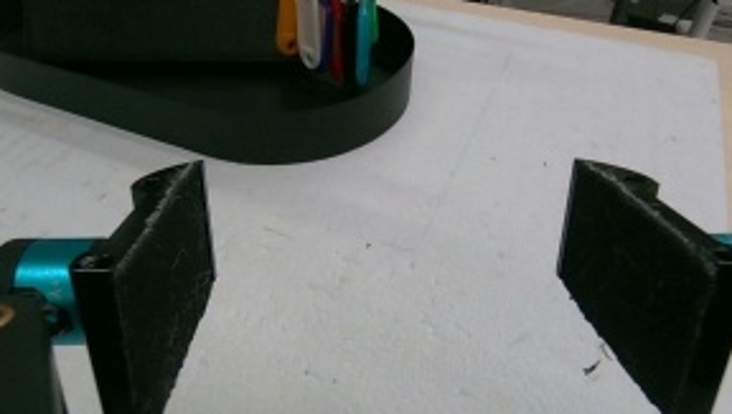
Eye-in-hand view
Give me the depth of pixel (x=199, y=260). That's 10.2cm.
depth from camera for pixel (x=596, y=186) Around 10.2cm.
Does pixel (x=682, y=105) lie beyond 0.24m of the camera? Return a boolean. True
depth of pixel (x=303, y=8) I'd say 30.8cm.
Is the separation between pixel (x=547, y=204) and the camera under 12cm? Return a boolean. False
